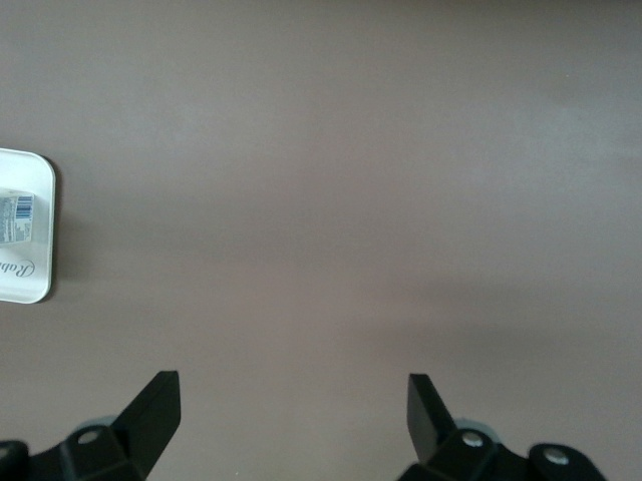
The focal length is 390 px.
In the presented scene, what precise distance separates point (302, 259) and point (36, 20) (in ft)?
1.59

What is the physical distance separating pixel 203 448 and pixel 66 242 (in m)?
0.38

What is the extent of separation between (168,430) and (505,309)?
562 mm

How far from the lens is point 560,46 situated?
1.755 feet

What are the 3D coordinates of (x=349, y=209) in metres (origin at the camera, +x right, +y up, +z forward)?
(0.038, 0.047, 0.565)

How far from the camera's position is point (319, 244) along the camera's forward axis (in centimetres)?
57.2

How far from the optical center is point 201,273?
57.6cm

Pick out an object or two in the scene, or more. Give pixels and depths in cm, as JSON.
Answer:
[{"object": "tray", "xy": [43, 225], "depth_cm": 55.6}]

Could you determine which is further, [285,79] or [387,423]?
[387,423]

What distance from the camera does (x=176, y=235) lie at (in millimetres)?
567

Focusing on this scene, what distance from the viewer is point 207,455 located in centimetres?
62.1

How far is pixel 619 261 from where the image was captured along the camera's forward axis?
22.90 inches

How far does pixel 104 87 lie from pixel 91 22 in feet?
0.28

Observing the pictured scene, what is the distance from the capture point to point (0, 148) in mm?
542

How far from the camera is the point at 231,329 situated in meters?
0.59

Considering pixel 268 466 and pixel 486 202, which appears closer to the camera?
pixel 486 202

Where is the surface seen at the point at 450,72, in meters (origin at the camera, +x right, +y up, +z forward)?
(0.178, 0.237, 0.538)
